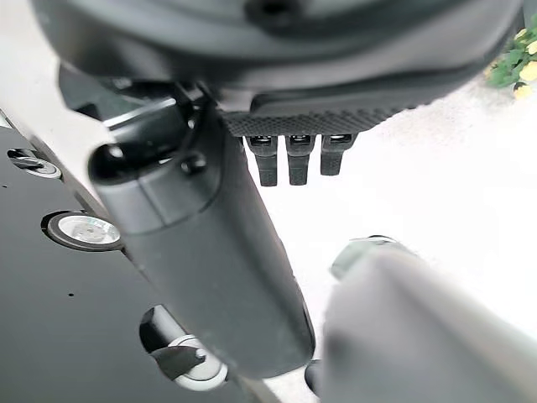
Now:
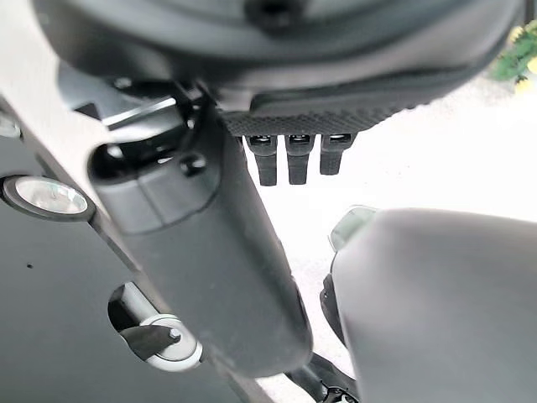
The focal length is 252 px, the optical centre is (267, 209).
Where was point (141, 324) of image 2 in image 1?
[169, 345]
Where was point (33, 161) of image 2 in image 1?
[73, 198]
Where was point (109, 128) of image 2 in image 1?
on the gripper
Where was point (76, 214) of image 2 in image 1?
[111, 243]
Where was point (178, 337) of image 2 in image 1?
[203, 357]
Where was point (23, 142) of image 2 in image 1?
[63, 182]
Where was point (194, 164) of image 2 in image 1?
on the gripper
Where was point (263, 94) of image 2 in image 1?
on the gripper
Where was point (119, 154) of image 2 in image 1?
on the gripper
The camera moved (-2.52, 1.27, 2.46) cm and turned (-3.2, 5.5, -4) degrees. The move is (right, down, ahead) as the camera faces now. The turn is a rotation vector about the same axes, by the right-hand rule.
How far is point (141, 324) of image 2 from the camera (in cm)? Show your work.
Same point in image 1: (169, 345)
Lens distortion: small
Corrected for the turn = (169, 345) rotated by (3.2, -5.5, 4) degrees = (134, 325)
Shift in x = 134 - 141 = -7 px, too small to triangulate
Depth by eye ≈ 49.1 cm
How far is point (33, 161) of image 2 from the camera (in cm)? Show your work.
Same point in image 1: (73, 198)
Lens distortion: small
Corrected for the turn = (73, 198) rotated by (3.2, -5.5, 4) degrees = (32, 167)
Shift in y = 167 - 161 = 6 px, too small to triangulate
Depth by eye ≈ 74.7 cm
